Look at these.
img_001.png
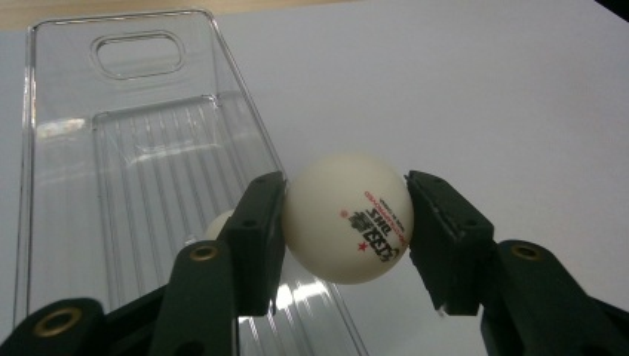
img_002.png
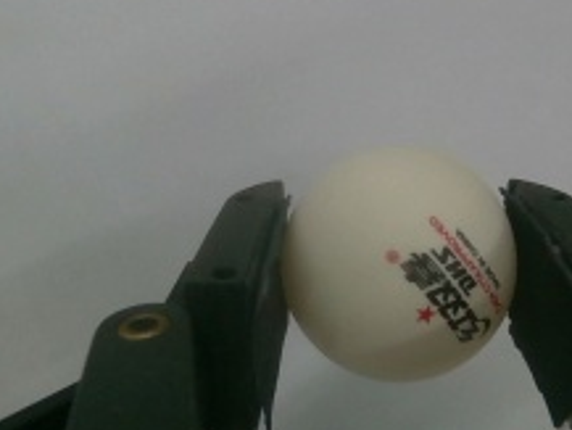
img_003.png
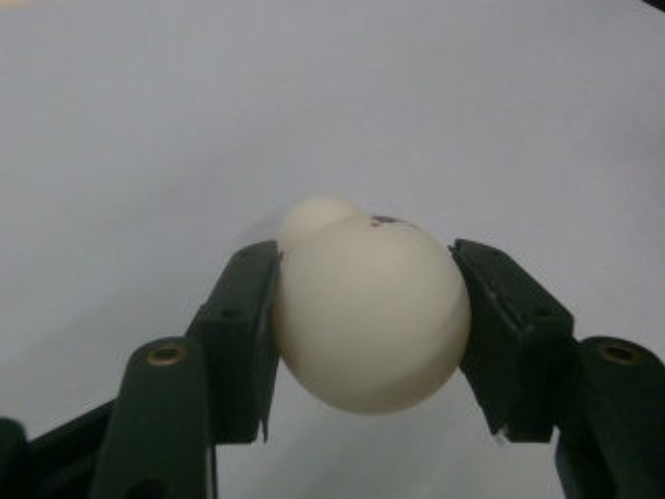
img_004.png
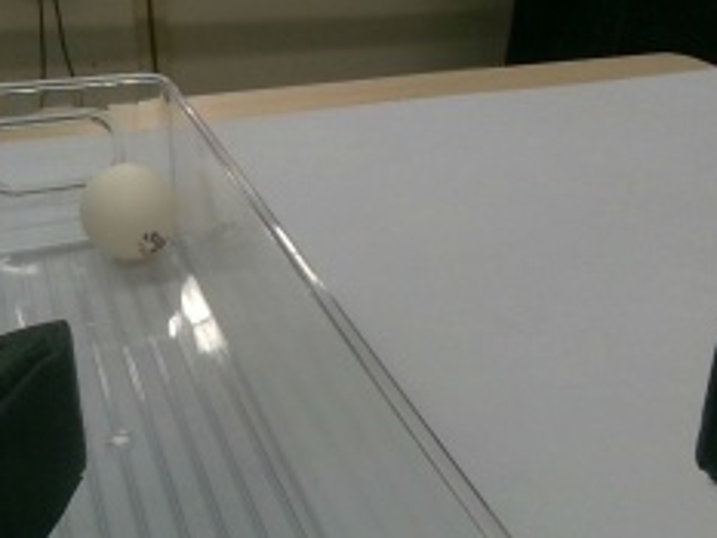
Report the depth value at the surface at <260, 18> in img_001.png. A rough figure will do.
34 centimeters
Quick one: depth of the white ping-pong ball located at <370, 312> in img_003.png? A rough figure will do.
7 centimeters
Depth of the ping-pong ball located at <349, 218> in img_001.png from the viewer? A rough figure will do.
7 centimeters
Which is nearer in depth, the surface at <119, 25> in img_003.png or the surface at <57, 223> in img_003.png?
the surface at <57, 223> in img_003.png
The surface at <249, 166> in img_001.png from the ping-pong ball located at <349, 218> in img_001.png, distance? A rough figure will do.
17 centimeters
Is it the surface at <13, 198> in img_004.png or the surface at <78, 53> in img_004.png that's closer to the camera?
the surface at <13, 198> in img_004.png
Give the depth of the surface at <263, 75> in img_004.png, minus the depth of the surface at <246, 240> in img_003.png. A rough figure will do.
138 centimeters
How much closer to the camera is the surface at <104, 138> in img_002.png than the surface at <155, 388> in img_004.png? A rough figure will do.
3 centimeters
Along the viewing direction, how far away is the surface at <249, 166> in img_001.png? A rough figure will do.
23 centimeters
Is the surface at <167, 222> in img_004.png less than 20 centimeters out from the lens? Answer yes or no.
no
